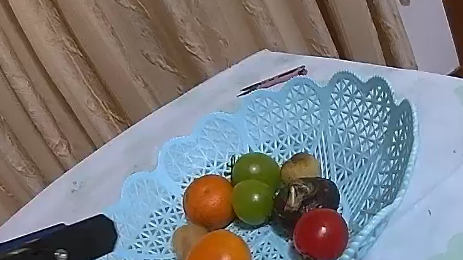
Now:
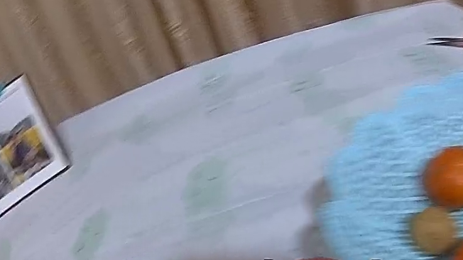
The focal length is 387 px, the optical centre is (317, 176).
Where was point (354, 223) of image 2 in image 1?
[118, 259]
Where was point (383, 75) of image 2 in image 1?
hidden
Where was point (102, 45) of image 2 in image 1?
[2, 176]
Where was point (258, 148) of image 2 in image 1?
hidden
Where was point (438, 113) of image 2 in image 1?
[196, 155]
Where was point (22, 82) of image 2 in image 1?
out of view
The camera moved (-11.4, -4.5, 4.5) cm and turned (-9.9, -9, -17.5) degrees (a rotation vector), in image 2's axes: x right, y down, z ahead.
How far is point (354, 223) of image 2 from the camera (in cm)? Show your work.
Same point in image 1: (118, 259)
Lens distortion: too large to triangulate
Estimated depth ≈ 19.5 cm
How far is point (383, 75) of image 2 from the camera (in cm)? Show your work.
Same point in image 1: hidden, so can't triangulate
Estimated depth ≈ 39.7 cm
